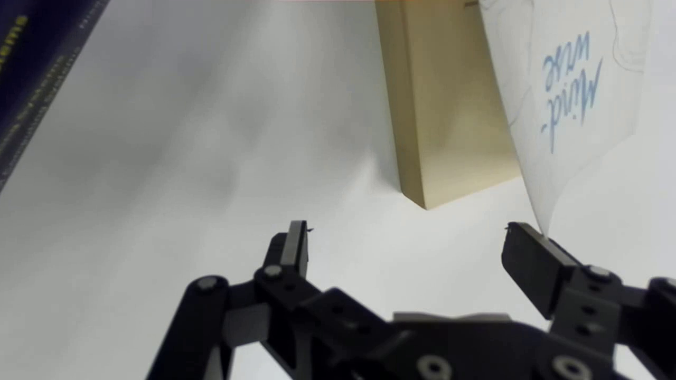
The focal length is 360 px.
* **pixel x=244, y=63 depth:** 6.5 inches.
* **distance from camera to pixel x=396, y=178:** 8.2 inches.
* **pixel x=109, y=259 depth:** 7.0 inches.
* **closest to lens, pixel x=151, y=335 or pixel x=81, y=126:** Pixel x=81, y=126.
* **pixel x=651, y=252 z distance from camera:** 12.1 inches.
